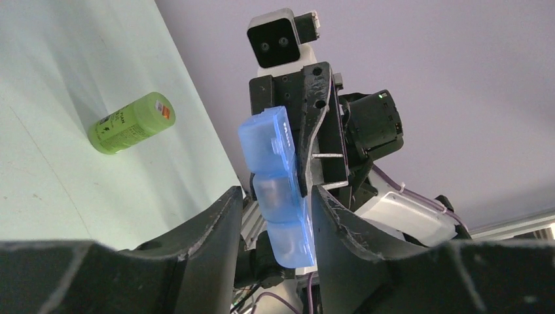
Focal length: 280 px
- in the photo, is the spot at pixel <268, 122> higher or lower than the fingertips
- higher
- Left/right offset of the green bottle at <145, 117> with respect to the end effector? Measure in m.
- left: 0.16 metres
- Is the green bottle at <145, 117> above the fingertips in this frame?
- yes
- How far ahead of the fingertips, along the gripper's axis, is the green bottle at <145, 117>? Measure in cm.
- roughly 18 centimetres
